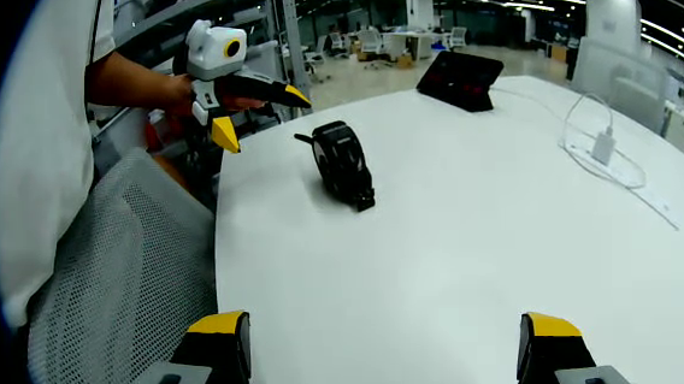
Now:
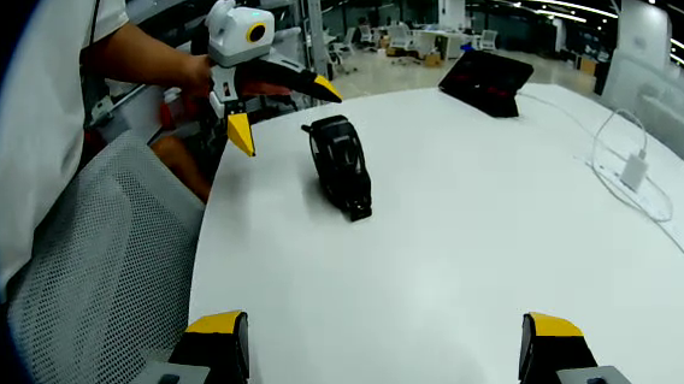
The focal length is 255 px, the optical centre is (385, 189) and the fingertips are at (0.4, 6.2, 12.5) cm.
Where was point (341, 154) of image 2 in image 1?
[345, 153]
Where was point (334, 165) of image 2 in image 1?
[339, 164]
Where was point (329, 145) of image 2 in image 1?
[333, 146]
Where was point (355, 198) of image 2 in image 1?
[359, 191]
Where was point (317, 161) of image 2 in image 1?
[320, 163]
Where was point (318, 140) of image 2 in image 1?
[322, 143]
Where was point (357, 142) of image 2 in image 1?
[357, 142]
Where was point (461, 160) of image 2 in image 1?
[446, 153]
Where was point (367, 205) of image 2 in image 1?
[370, 196]
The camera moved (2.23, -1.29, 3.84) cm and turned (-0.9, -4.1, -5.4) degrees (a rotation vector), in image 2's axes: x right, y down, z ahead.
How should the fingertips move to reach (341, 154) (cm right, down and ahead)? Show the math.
Same point in image 1: (345, 153)
Lens distortion: small
Without the rotation = (345, 153) rotated by (0.9, 4.1, 5.4) degrees = (367, 146)
Shift in x = 367 - 341 = 26 px
Pixels from centre = 367 - 385 = -18 px
Depth = (focal length * move right - pixels from centre * move ahead) / shift = (255 * 2.23 - (-18) * 3.84) / 26 = (568.65 - (-69.12)) / 26 = 637.77 / 26 = 24.5 cm
Right of the camera = (x - centre x) * depth / focal length = (341 - 385) * 24.5 / 255 = -4.2 cm
Down from the camera = (y - centre y) * depth / focal length = (154 - 189) * 24.5 / 255 = -3.4 cm
Offset = (right, down, depth) - fingertips = (-4.2, -3.4, 24.5) - (0.4, 6.2, 12.5) = (-4.6, -9.6, 12.0) cm
If I closed now, would that point be between the fingertips? no
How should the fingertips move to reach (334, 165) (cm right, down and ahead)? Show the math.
Same point in image 1: (339, 164)
Lens distortion: small
Without the rotation = (339, 164) rotated by (0.9, 4.1, 5.4) degrees = (360, 157)
Shift in x = 360 - 334 = 26 px
Pixels from centre = 360 - 385 = -25 px
Depth = (focal length * move right - pixels from centre * move ahead) / shift = (255 * 2.23 - (-25) * 3.84) / 26 = (568.65 - (-96)) / 26 = 664.65 / 26 = 25.6 cm
Right of the camera ≈ -5.3 cm
Down from the camera ≈ -2.5 cm
Offset = (right, down, depth) - fingertips = (-5.3, -2.5, 25.6) - (0.4, 6.2, 12.5) = (-5.7, -8.7, 13.1) cm
If I closed now, would that point be between the fingertips? no
